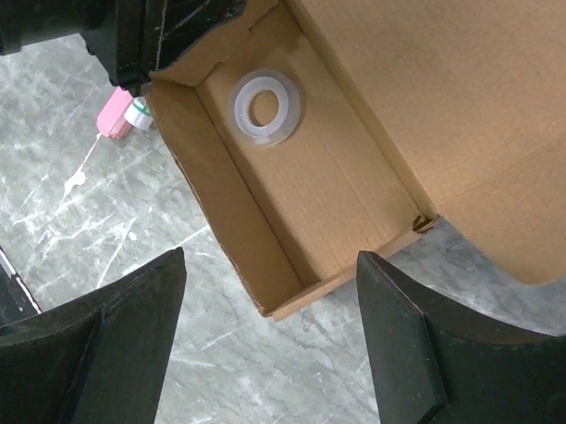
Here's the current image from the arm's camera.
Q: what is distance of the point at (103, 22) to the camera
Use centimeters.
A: The depth is 16.3 centimeters.
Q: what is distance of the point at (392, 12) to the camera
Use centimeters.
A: The depth is 17.4 centimeters.
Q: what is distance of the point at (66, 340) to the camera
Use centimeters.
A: The depth is 7.0 centimeters.
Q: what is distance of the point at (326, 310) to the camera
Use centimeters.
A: The depth is 25.5 centimeters.
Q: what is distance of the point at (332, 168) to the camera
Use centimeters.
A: The depth is 25.2 centimeters.
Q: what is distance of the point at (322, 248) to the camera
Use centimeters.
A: The depth is 25.5 centimeters.
